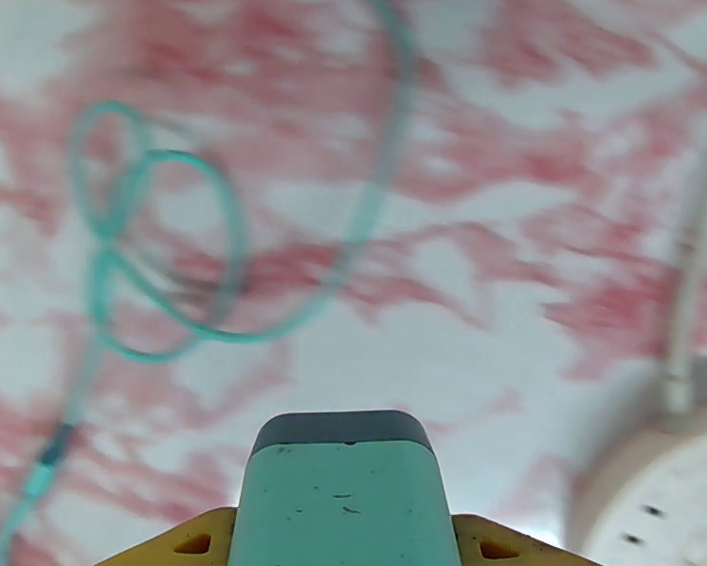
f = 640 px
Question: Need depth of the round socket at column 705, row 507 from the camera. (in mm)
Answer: ~193 millimeters.

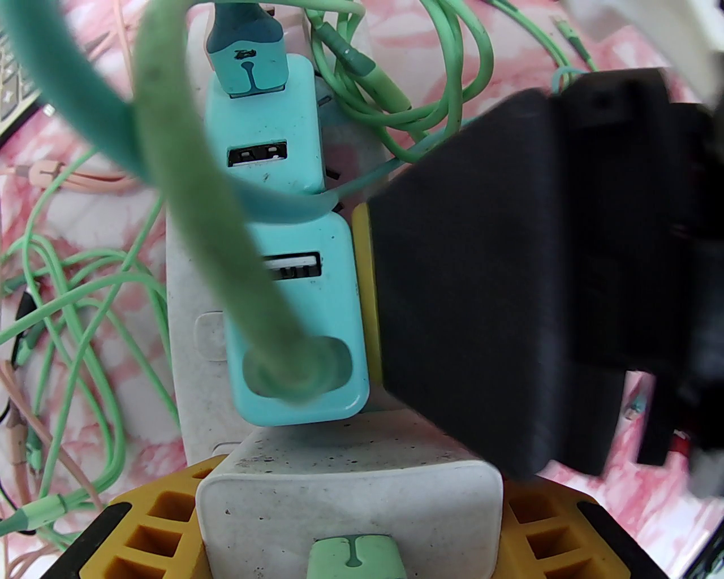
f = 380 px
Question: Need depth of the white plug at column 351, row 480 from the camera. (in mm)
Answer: ~54 millimeters.

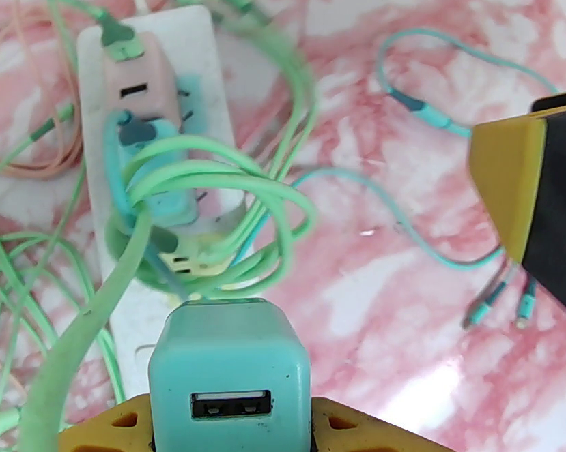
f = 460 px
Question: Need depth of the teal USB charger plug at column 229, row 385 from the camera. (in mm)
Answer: ~67 millimeters.

